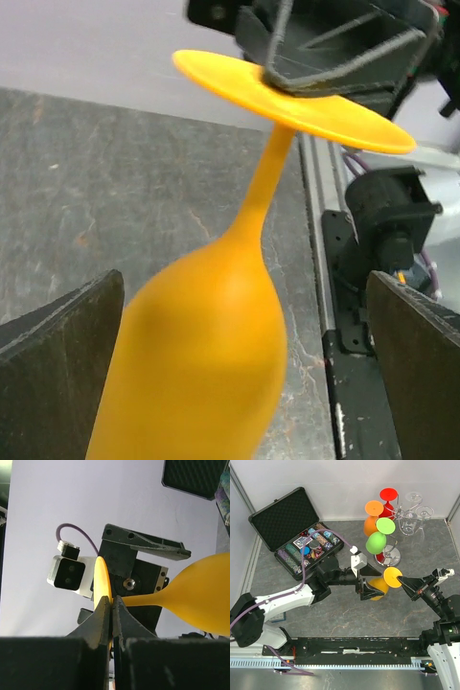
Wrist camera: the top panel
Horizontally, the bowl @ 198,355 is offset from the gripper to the left.
